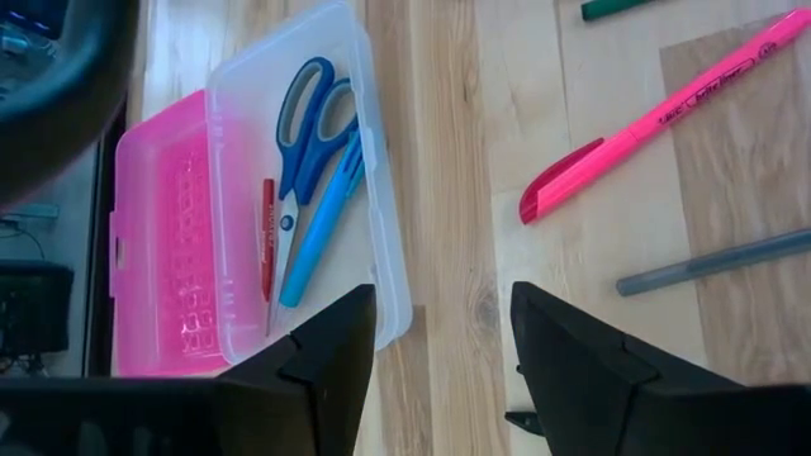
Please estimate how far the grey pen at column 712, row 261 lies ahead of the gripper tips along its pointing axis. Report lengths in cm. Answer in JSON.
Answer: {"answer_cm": 5.9}
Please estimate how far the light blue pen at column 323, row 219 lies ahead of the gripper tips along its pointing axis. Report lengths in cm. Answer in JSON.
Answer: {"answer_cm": 15.3}
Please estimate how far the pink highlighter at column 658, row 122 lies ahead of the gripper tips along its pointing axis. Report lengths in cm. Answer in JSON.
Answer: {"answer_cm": 9.1}
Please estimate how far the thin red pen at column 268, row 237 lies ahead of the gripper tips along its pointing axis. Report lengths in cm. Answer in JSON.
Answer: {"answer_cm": 17.8}
